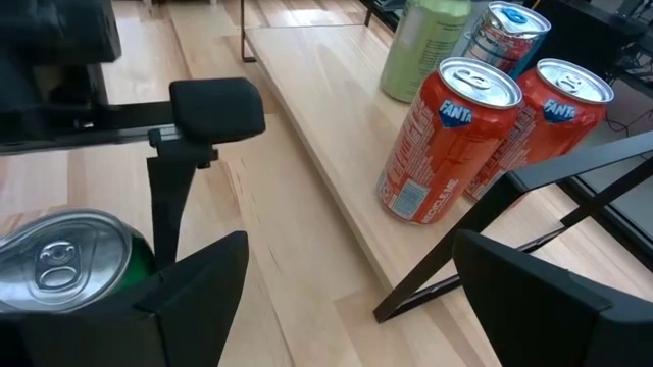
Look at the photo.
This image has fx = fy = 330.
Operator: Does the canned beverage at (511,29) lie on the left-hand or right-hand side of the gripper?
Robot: Right.
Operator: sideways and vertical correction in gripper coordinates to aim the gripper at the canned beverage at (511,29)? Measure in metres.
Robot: Right by 0.139 metres; up by 0.081 metres.
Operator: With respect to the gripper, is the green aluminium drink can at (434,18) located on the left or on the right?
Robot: Right.
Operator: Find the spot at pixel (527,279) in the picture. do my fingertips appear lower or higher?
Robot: Higher.
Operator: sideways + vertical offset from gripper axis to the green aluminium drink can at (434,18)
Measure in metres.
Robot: Right by 0.097 metres; up by 0.097 metres.
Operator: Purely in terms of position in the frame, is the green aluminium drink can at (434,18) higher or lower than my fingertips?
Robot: Higher.
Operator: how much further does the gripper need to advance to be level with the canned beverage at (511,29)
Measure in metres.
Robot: Around 0.194 metres.
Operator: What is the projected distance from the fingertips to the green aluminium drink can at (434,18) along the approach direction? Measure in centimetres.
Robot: Around 26.6 centimetres.
